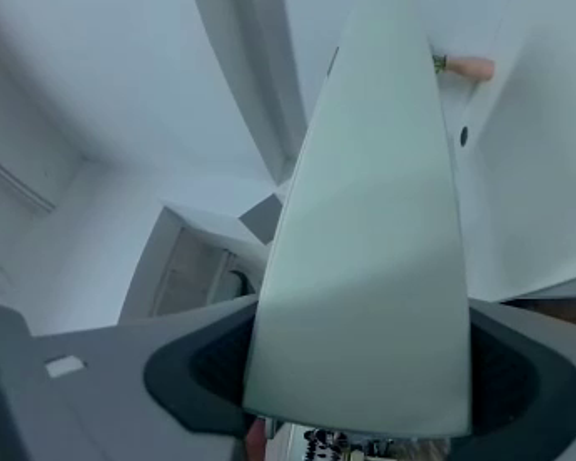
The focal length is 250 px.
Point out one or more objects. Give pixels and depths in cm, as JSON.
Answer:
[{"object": "board", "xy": [369, 221], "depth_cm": 9.8}]

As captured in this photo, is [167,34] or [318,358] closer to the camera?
[318,358]

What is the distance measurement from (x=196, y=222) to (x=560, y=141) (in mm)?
1698

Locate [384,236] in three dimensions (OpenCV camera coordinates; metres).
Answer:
(0.038, 0.003, 0.095)

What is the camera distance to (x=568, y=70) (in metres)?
0.16

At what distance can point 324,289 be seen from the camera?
0.314 feet

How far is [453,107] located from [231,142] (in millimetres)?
833

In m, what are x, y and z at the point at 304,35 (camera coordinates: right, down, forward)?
(0.015, -0.545, 0.591)

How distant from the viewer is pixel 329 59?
2.092 feet

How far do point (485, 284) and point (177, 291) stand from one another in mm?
3574

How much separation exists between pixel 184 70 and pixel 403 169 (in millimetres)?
815

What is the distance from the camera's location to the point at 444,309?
8.0cm

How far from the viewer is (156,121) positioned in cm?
99.7

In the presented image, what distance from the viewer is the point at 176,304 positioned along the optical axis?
11.210 feet

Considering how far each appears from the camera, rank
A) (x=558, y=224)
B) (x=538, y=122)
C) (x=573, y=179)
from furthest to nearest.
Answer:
(x=538, y=122), (x=558, y=224), (x=573, y=179)

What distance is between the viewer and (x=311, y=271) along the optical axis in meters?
0.10

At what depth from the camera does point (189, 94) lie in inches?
30.42

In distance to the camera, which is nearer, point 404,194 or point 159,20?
point 404,194
